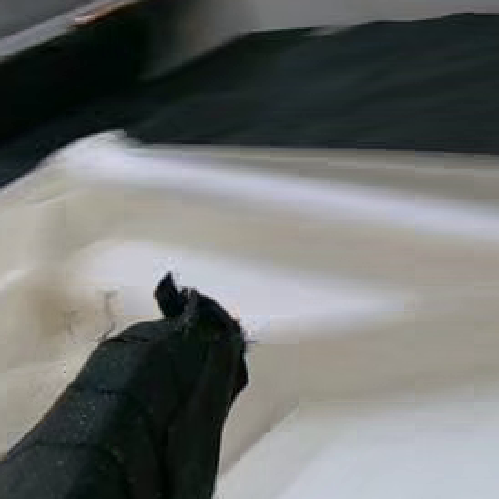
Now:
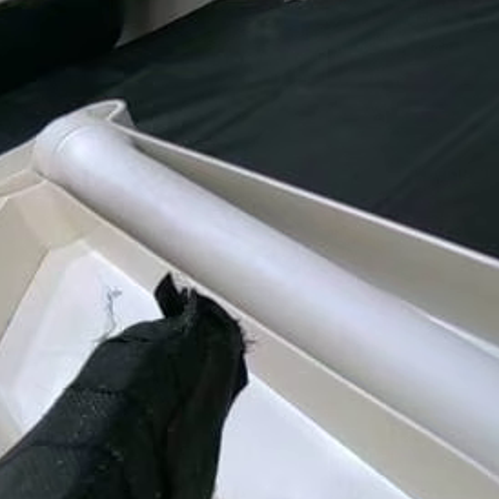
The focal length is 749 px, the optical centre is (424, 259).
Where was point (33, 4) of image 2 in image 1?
[73, 42]
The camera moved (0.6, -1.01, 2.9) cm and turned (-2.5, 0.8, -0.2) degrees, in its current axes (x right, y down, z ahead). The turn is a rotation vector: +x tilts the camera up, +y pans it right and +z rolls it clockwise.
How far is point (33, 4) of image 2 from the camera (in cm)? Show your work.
In image 1: (73, 42)
Lens distortion: small
Corrected for the turn = (73, 42) rotated by (2.5, -0.8, 0.2) degrees = (56, 3)
Parallax in x = 56 - 33 = 23 px
Pixels from centre = 56 - 424 = -368 px
Depth = (focal length * move right - pixels from centre * move ahead) / parallax = (749 * 0.6 - (-368) * 2.9) / 23 = (449.4 - (-1067.2)) / 23 = 1516.6 / 23 = 65.9 cm
